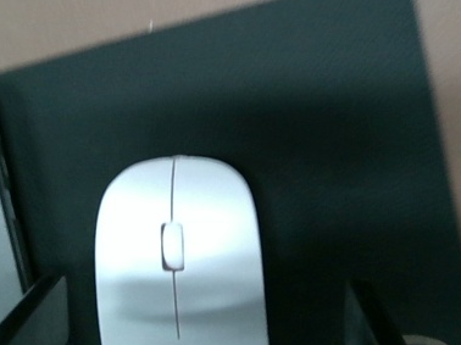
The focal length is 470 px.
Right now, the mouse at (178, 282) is 1.5 centimetres from the gripper tips.
